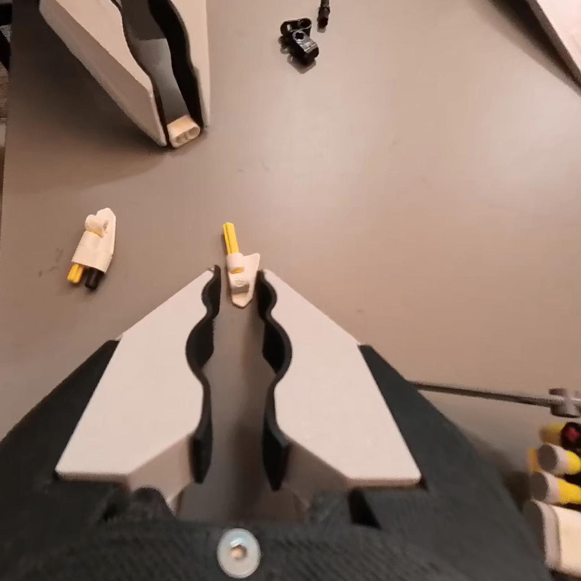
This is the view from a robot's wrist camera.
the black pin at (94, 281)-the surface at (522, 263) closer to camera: The black pin at (94, 281).
